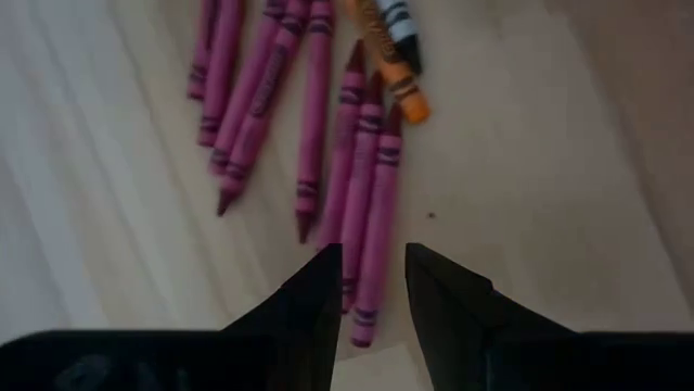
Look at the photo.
How much does the wrist need to advance for the fingertips to be even with the orange crayon at pixel (390,65)? [m] Tell me briefly.
Answer:
0.034 metres.
How far do I shift left or right to line up with the orange crayon at pixel (390,65)? [m] Tell me briefly.
Answer:
Close to 0.004 metres right.
